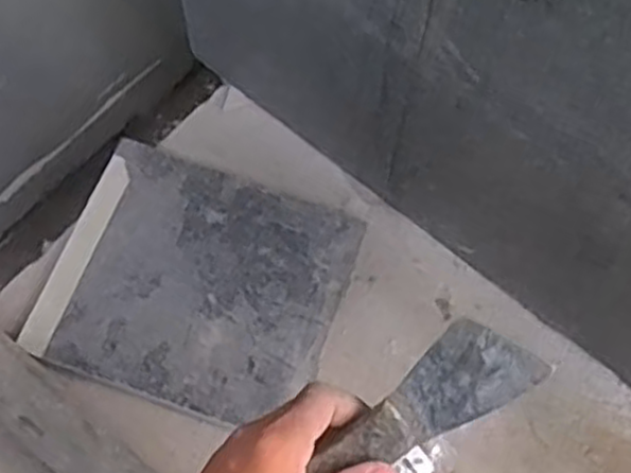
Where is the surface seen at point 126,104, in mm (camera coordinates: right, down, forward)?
(-270, -189, 1144)

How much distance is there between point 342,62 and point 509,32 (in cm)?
18.0

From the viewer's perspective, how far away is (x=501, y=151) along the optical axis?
553 mm

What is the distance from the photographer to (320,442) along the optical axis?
39.4 centimetres

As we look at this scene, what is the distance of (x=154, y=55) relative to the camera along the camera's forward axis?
1121 millimetres

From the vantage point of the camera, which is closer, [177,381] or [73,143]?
[177,381]

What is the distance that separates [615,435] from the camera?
0.656 metres

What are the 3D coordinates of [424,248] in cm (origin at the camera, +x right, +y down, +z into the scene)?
(9.9, 1.1, 71.8)

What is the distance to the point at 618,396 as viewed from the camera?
66.9 cm

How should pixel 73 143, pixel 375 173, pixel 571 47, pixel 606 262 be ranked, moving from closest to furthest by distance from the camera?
1. pixel 571 47
2. pixel 606 262
3. pixel 375 173
4. pixel 73 143

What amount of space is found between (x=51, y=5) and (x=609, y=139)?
682 millimetres

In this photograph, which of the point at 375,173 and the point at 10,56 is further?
the point at 10,56

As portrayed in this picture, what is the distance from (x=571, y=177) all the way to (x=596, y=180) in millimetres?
21

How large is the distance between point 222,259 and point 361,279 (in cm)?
12.3

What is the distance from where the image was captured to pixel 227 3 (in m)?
0.671

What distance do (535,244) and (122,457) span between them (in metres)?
0.352

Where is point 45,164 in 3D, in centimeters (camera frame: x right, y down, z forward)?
(-36.7, -9.7, 108.6)

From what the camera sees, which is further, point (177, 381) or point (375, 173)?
point (375, 173)

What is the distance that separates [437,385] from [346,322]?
0.301 m

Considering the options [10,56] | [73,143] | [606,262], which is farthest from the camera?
[73,143]

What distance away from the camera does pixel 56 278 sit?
68.1 cm

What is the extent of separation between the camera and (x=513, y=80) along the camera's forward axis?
0.487m

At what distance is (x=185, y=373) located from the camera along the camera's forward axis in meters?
0.647
